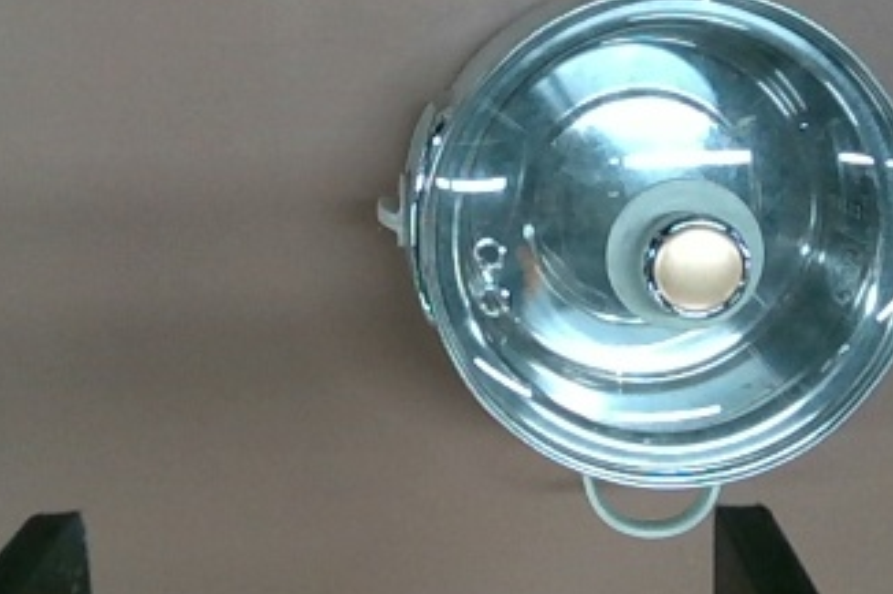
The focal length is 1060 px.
The remaining forward travel before the fingers are even with the steel pot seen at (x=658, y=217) is 29.4cm.
Measured sideways from the fingers, the position of the steel pot is 9.4cm right.
